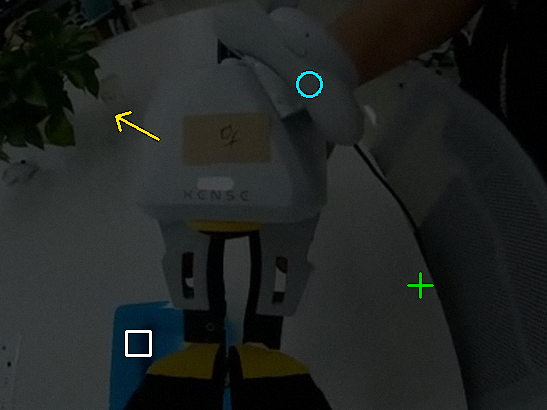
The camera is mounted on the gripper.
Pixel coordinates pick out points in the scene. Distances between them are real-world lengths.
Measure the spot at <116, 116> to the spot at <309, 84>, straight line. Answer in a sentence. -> The segment joining the spot at <116, 116> and the spot at <309, 84> has a length of 70.0 centimetres.
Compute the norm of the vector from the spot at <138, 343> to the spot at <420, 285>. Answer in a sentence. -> The vector from the spot at <138, 343> to the spot at <420, 285> has a length of 33.3 centimetres.
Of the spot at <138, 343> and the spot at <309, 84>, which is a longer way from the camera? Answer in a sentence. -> Checking the spot at <138, 343> against the spot at <309, 84>, the farther from the camera turns out to be the spot at <138, 343>.
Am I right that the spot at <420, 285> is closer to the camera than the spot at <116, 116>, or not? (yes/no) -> Yes.
